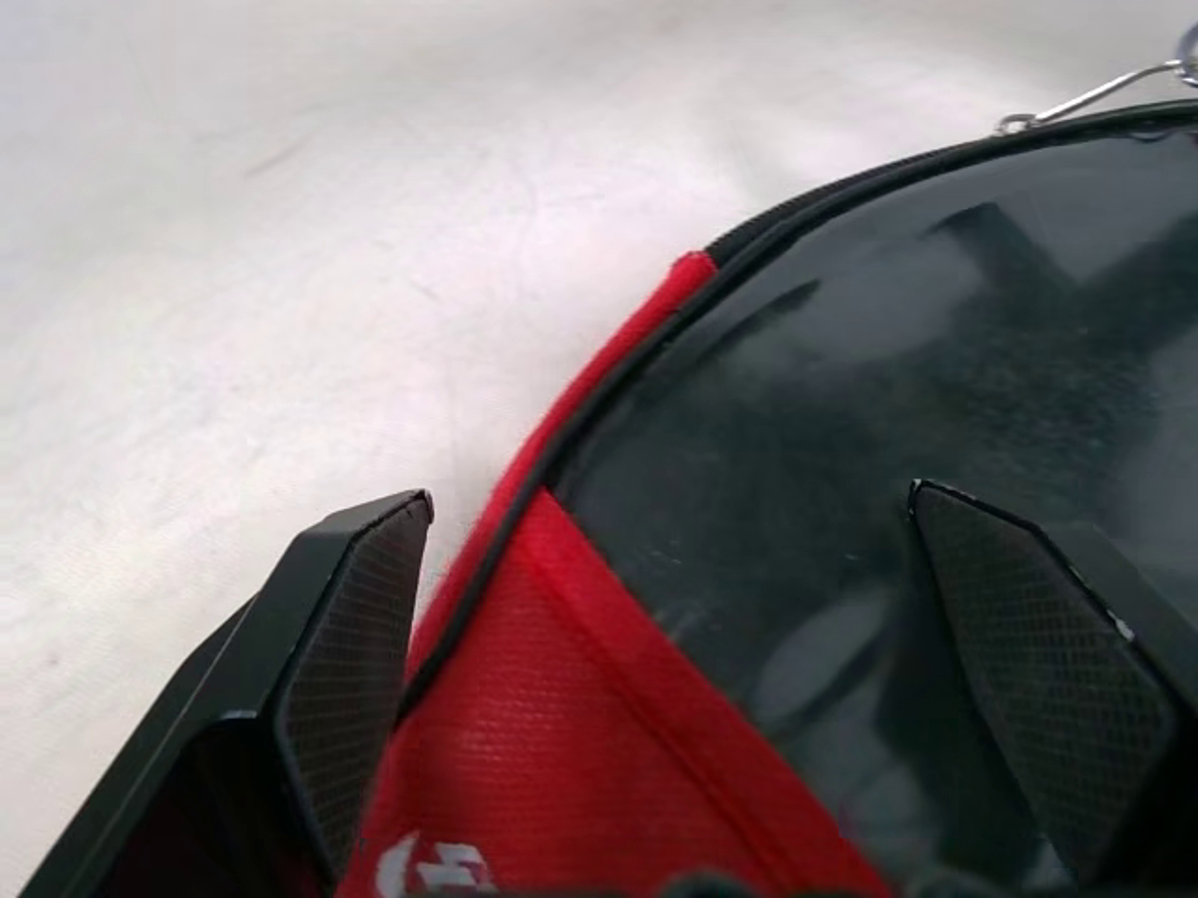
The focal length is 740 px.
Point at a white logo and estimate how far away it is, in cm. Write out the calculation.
Location: (446, 865)
Edge pixels: (379, 866), (484, 860)
Apparent size = √((484 - 379)² + (866 - 860)²) = 105 px
True size ≈ 1.3 cm
Depth = focal length × true size / apparent size = 740 × 1.3 / 105 = 9.2 cm
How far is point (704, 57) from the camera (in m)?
0.184
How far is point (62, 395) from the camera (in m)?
0.148
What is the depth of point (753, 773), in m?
0.089
